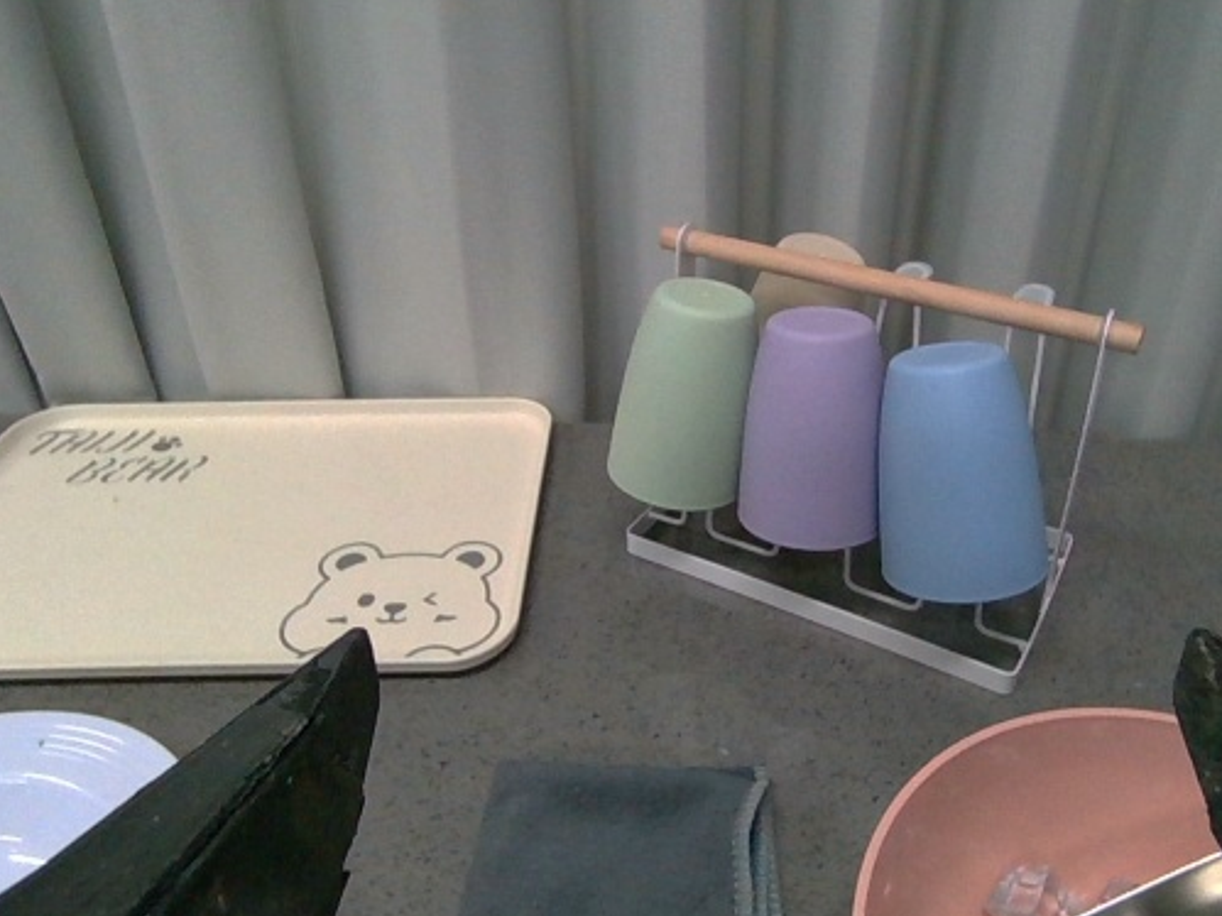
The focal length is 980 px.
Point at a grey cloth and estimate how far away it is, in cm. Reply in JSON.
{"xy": [623, 882], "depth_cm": 37.6}
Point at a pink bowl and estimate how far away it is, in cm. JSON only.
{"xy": [1086, 792], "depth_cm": 34.7}
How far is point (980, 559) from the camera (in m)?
0.432
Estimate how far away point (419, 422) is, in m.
0.695
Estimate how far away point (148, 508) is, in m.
0.614
